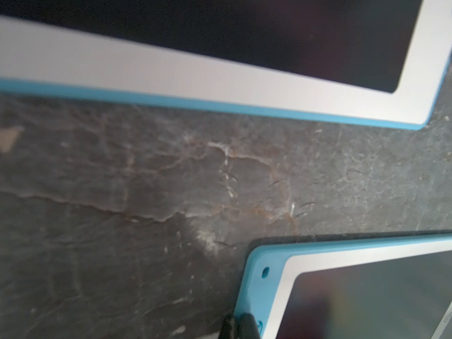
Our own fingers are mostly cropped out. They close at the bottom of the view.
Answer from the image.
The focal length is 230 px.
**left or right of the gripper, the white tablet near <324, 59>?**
right

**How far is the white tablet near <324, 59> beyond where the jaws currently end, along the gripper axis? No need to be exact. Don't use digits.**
nineteen millimetres

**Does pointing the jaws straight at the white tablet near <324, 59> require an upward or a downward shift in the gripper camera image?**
up

